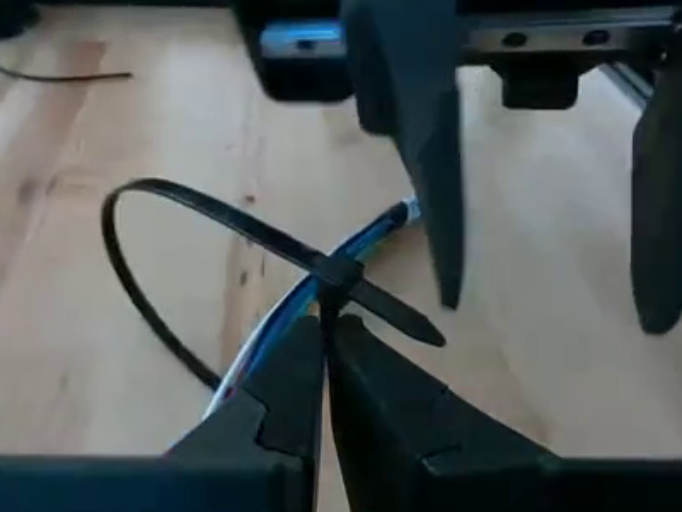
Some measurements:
Prompt: What's the depth to point (375,350)?
A: 6.1 cm
B: 9.0 cm
Response: B

Prompt: Could you estimate how far point (676,48) is from the camera?
A: 13.6 cm
B: 27.2 cm
Response: A

Prompt: How far away does point (420,429) sit from the point where this was shot?
A: 9.6 cm
B: 4.4 cm
C: 3.0 cm
D: 6.5 cm
Response: D

Prompt: What's the distance to point (500,40) from the camera position?
A: 15.9 cm
B: 9.1 cm
C: 3.0 cm
D: 5.2 cm
Response: A

Prompt: Distance of point (554,268) from camera < 10 cm?
A: No
B: Yes
Response: A

Prompt: What depth does the camera see point (611,157) at?
A: 46.8 cm
B: 29.3 cm
C: 18.4 cm
Response: B

Prompt: How far does point (138,200) lie from the point of view of this shot?
A: 23.0 cm
B: 6.3 cm
C: 44.0 cm
D: 12.0 cm
Response: A

